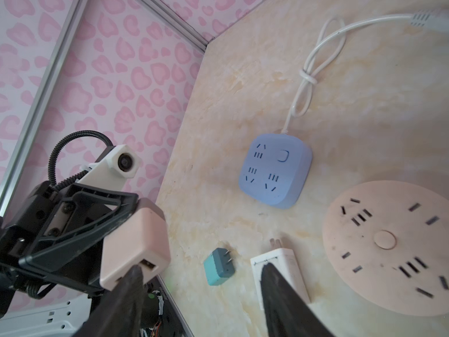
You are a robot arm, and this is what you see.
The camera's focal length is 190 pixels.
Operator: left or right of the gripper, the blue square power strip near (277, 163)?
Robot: Pretty sure it's right.
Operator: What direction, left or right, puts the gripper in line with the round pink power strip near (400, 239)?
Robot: Right for the round pink power strip near (400, 239).
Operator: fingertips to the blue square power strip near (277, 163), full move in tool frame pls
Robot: It's 11.0 centimetres to the right, 3.4 centimetres down and 18.9 centimetres forward.
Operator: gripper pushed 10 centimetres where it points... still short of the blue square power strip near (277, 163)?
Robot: Yes.
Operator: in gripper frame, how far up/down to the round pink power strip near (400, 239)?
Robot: The TCP, moving up or down in the gripper's own frame to center on the round pink power strip near (400, 239), needs to go 3.5 centimetres down.
